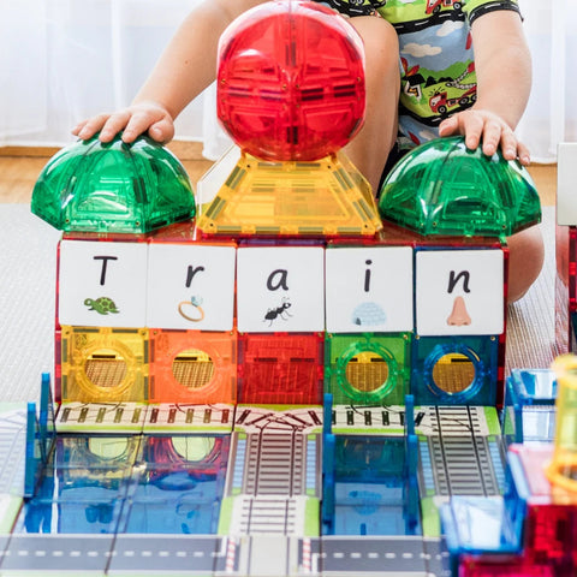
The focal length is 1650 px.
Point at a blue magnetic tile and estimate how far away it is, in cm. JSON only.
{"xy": [69, 517], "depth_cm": 121.3}
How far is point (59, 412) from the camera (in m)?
1.35
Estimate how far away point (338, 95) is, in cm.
130.4
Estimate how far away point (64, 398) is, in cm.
136.5
